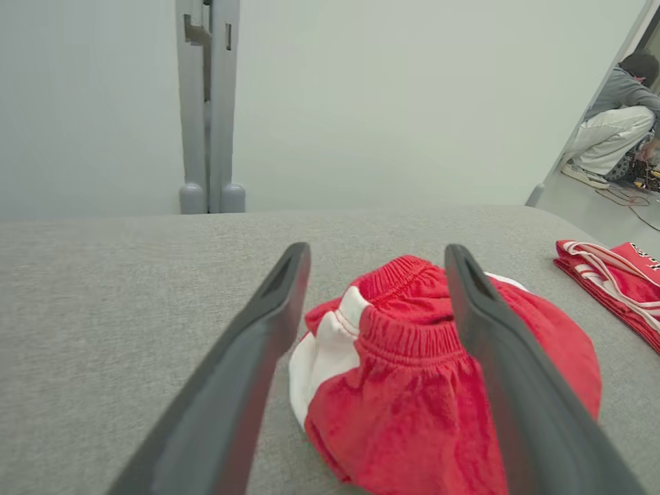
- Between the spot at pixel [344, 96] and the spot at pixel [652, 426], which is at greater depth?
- The spot at pixel [344, 96].
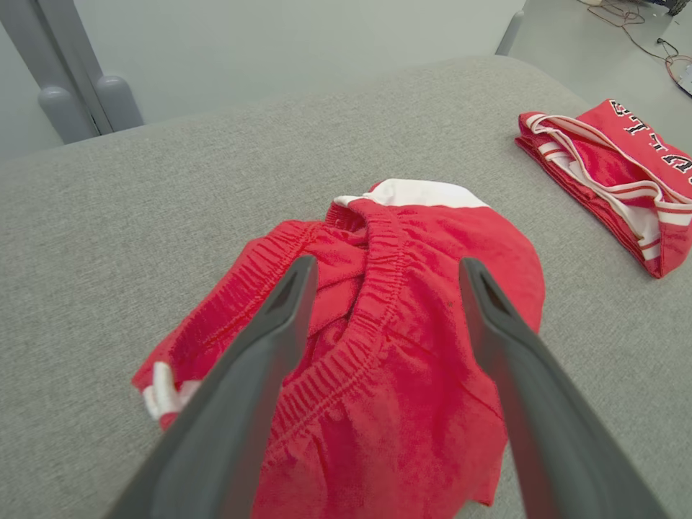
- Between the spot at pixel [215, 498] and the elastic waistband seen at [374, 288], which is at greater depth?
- The elastic waistband seen at [374, 288].
